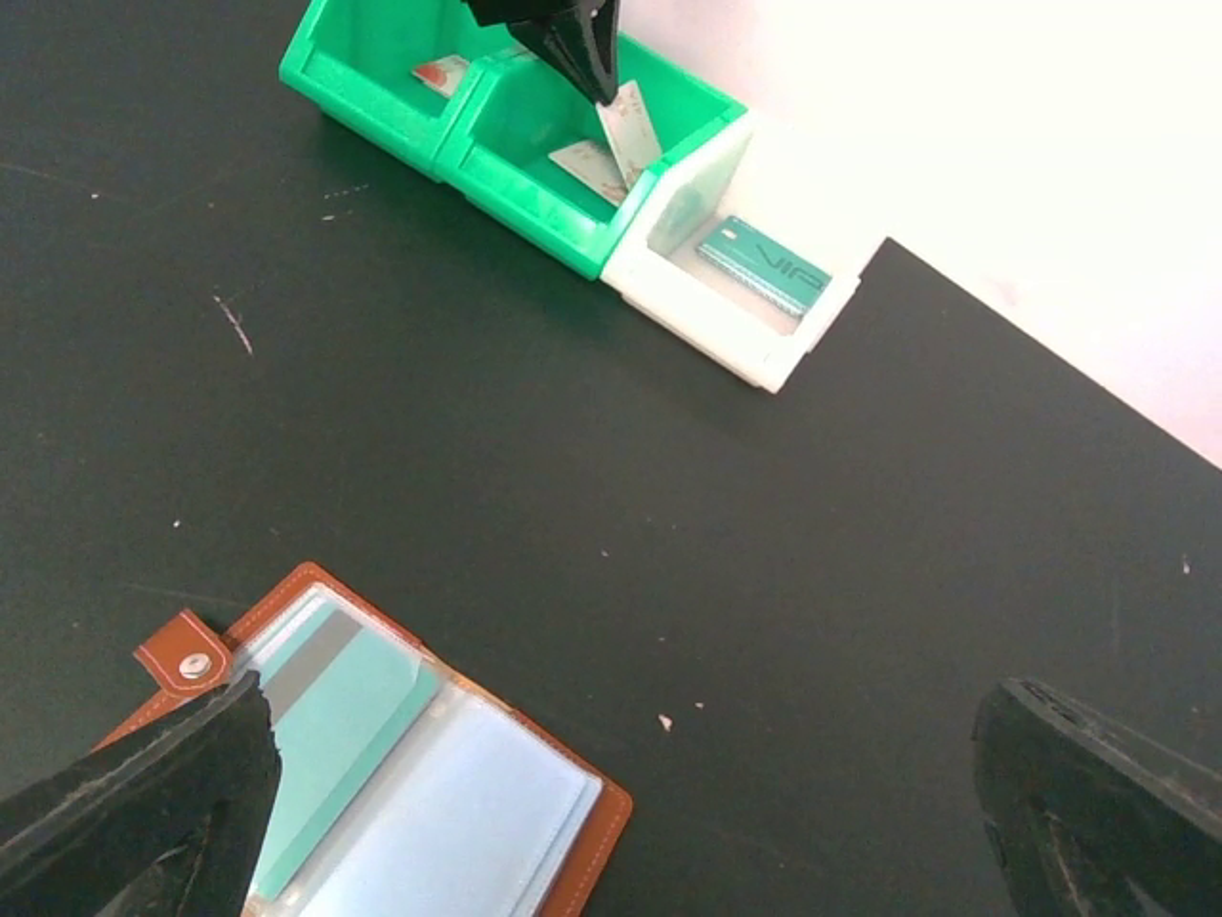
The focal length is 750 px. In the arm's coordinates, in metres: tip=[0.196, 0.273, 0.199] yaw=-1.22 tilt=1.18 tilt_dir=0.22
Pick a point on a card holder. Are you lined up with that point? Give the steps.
Card holder: at (426, 801)
Going straight down, the gripper lands: below the picture
Offset right in the picture ≈ -0.010 m
Offset up in the picture ≈ 0.039 m
Picture right, in the arm's axes = (cos(yaw), sin(yaw)) = (cos(-1.22), sin(-1.22)) = (0.344, -0.939)
Picture up, in the arm's axes = (-sin(yaw), cos(yaw)) = (0.939, 0.344)
Move = offset right × picture right + offset up × picture up = -0.010 × (0.344, -0.939) + 0.039 × (0.939, 0.344) = (0.033, 0.023) m
New position = tip + move = (0.196, 0.273) + (0.033, 0.023) = (0.229, 0.296) m
Distance to move = √(0.033² + 0.023²) = 0.040 m
Lined up (within 0.02 m)? 0.040 ≥ 0.02, so no
